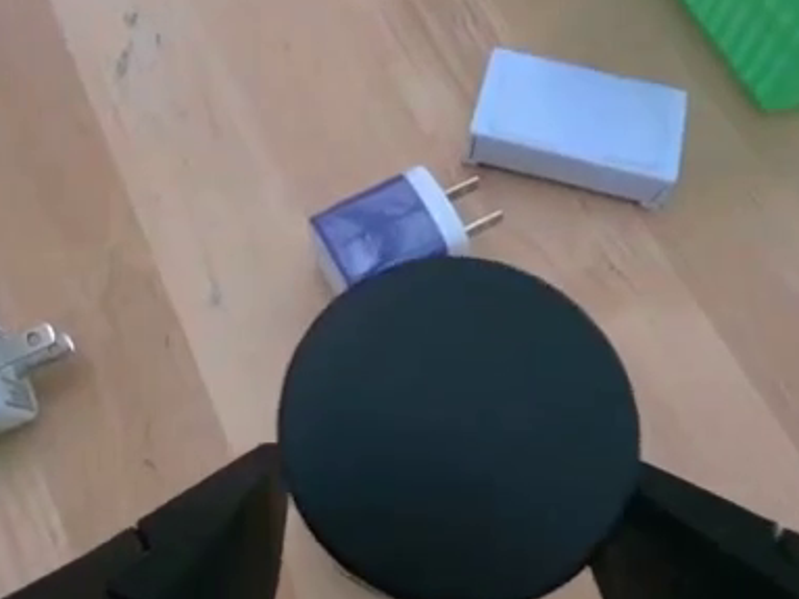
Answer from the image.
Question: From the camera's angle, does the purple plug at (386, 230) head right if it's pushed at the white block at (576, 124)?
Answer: yes

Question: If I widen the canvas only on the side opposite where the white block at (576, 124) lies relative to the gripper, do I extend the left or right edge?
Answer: left

